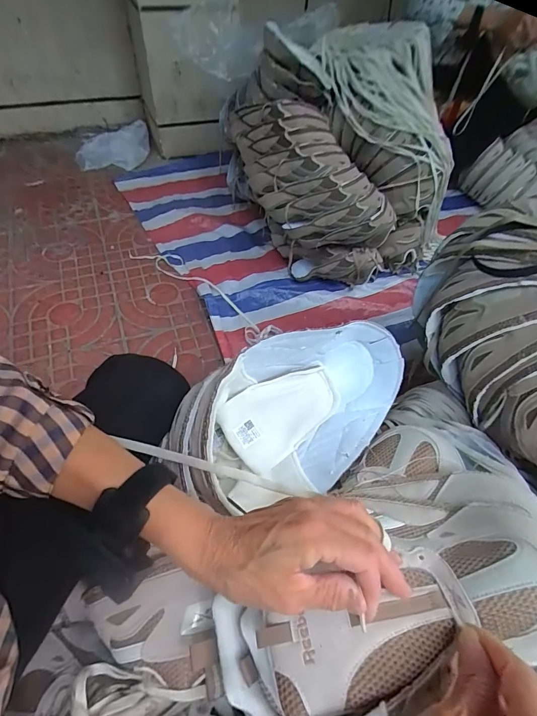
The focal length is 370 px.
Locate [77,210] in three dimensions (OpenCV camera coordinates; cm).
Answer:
(-59.0, -45.8, 115.2)

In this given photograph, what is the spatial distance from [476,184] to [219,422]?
4.021 feet

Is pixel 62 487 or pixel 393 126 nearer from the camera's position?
pixel 62 487

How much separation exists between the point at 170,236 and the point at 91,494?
3.361ft

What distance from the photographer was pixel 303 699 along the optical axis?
233 mm

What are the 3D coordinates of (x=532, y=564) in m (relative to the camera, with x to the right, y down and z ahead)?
(0.178, 0.139, 0.251)

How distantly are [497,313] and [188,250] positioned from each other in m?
0.91

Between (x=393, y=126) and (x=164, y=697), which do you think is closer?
(x=164, y=697)

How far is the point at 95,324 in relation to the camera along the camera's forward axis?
3.055 ft

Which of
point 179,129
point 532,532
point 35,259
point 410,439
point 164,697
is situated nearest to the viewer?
point 532,532

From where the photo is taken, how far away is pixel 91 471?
9.64 inches

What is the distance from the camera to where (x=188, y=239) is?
1124 millimetres

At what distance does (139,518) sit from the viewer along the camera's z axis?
236 millimetres

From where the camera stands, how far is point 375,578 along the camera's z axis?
0.24 m

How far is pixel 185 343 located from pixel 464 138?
1.04 metres

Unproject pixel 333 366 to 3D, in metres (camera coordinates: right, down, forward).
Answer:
(0.077, 0.011, 0.443)

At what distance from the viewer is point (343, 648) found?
9.48 inches

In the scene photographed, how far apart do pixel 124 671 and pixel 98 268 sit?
3.160ft

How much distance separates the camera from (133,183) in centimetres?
123.9

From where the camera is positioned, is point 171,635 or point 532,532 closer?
point 532,532

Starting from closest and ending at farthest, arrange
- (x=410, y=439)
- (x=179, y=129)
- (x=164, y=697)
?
(x=164, y=697)
(x=410, y=439)
(x=179, y=129)

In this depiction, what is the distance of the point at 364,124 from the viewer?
0.83 metres

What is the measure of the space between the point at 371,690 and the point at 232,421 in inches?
10.03
